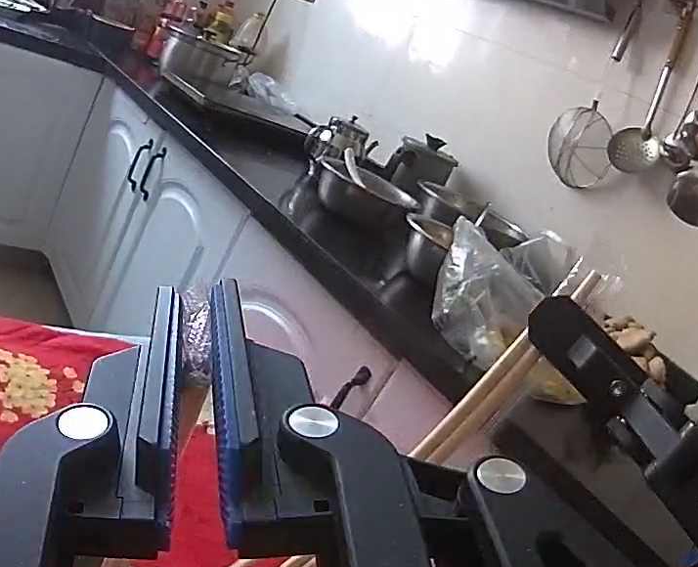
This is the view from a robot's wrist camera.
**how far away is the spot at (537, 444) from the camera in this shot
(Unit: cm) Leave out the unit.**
56.7

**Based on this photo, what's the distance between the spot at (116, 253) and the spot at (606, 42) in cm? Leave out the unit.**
117.4

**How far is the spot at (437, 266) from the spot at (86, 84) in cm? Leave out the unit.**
113.5

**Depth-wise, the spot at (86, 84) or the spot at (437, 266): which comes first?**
spot at (437, 266)

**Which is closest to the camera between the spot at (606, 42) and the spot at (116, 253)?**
spot at (606, 42)

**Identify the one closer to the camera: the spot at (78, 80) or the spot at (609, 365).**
spot at (609, 365)

